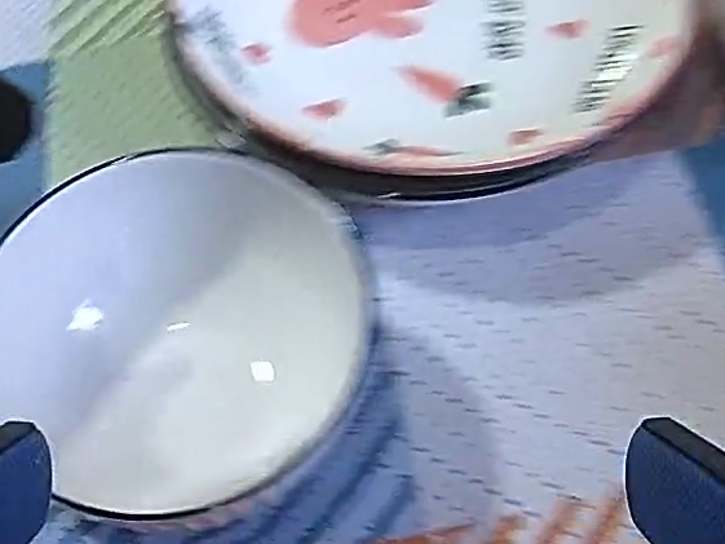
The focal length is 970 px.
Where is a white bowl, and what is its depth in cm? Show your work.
Position in the image: (172, 313)
Edge pixels: (167, 151), (167, 517)
Span in pixels = 517 − 151 = 366 px
True span ≈ 11.3 cm
Depth = focal length × true span ÷ span in pixels = 970 × 11.3 ÷ 366 = 29.9 cm
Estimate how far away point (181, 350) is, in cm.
30.9
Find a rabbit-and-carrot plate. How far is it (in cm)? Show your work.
Position in the image: (430, 4)
Edge pixels: (169, 4), (693, 4)
Span in pixels = 693 − 169 = 524 px
True span ≈ 19.8 cm
Depth = focal length × true span ÷ span in pixels = 970 × 19.8 ÷ 524 = 36.7 cm
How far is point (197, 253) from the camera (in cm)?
31.1
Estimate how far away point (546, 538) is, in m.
0.28
